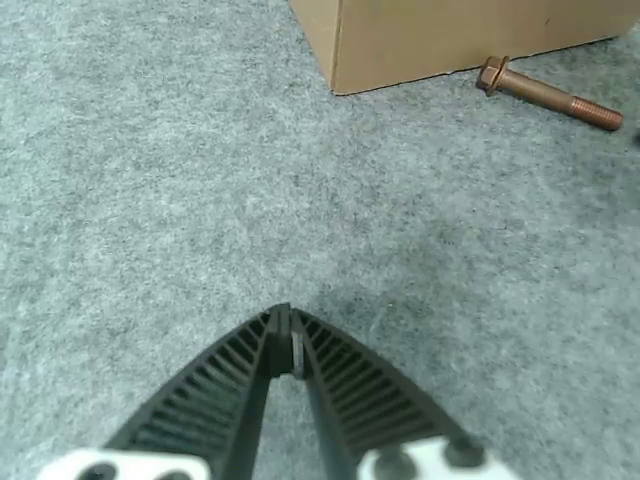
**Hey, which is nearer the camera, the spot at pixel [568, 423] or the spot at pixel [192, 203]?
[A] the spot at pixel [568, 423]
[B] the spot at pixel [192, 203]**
A

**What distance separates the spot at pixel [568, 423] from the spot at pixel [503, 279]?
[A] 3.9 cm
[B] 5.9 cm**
B

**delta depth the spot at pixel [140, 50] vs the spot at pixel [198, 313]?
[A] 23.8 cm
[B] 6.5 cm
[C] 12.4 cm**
B

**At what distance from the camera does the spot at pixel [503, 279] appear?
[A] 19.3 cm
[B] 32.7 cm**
A

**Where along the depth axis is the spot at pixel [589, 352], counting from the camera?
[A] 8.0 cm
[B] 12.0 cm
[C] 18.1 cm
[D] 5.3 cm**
C

